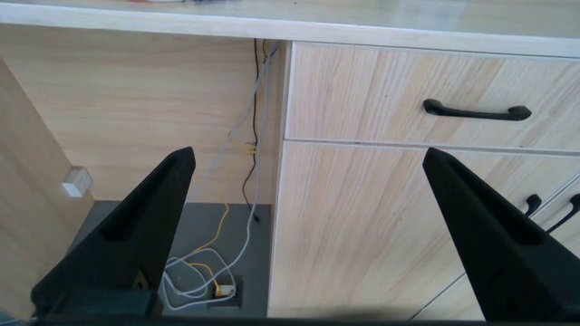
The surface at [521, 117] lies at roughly 35 centimeters from the camera.
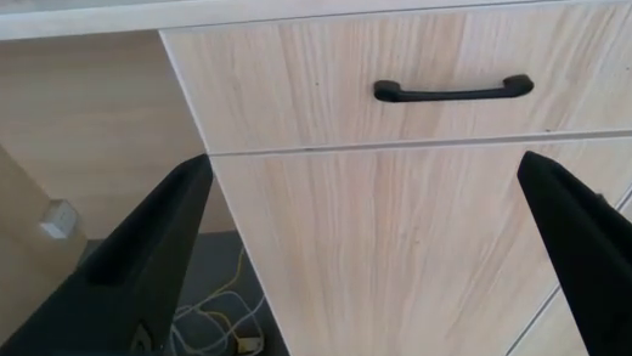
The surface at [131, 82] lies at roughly 87 centimeters from the camera.
